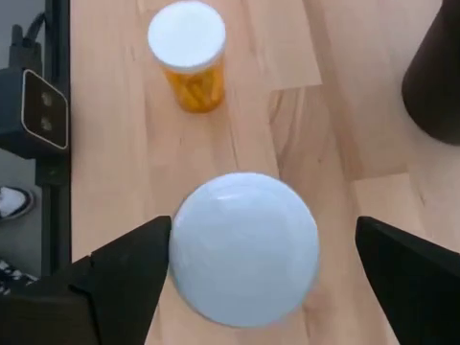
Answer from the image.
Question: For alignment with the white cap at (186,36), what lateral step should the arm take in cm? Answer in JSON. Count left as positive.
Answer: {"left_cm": 4.1}

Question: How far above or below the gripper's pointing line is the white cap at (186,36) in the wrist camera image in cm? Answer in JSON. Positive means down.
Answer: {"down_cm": -6.6}

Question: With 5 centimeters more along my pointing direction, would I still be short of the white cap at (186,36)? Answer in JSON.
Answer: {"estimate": true}

